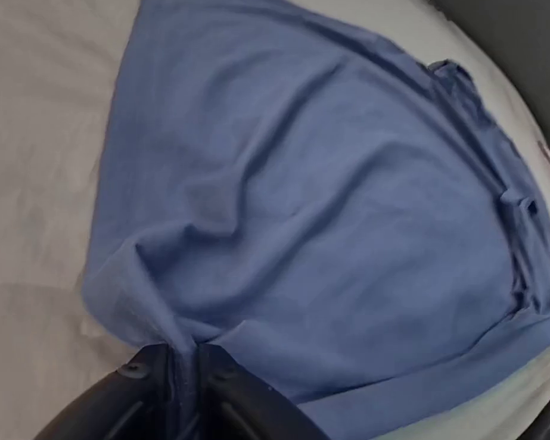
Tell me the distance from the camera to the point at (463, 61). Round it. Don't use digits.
Eighty-one centimetres
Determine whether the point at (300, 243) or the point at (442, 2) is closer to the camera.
The point at (300, 243)
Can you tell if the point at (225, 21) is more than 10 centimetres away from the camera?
Yes
